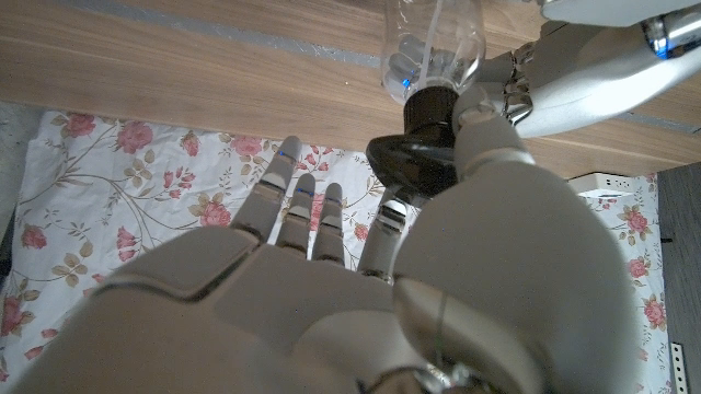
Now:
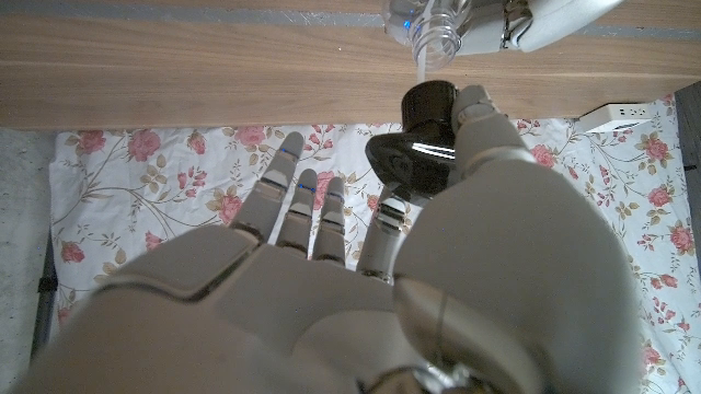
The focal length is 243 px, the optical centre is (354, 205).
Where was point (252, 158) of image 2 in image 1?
[245, 168]
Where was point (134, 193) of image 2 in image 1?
[114, 184]
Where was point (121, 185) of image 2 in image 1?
[102, 174]
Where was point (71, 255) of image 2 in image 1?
[32, 240]
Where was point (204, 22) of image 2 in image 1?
[214, 36]
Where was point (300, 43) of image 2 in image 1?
[308, 71]
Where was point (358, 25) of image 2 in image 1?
[367, 65]
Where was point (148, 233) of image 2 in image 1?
[121, 229]
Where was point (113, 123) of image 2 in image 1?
[106, 110]
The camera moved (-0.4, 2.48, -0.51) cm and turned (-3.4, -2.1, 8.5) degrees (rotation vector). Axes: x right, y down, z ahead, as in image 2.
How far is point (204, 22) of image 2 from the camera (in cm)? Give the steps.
In image 1: (214, 36)
Lens distortion: small, but non-square pixels can throw off triangulation
Depth by eye ≈ 28.9 cm
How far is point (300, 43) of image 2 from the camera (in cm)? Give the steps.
In image 1: (308, 71)
Lens distortion: small, but non-square pixels can throw off triangulation
Depth by eye ≈ 33.5 cm
